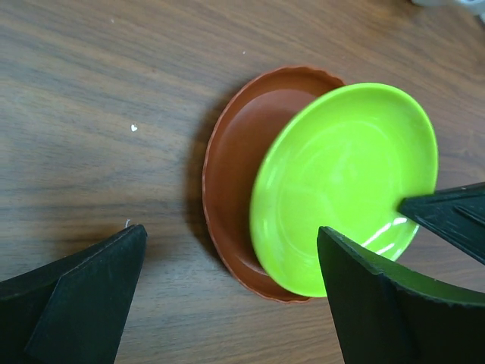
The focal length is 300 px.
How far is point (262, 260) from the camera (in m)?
0.186
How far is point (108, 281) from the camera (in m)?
0.107
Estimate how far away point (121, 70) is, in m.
0.169
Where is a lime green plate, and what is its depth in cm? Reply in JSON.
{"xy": [358, 152], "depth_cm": 20.9}
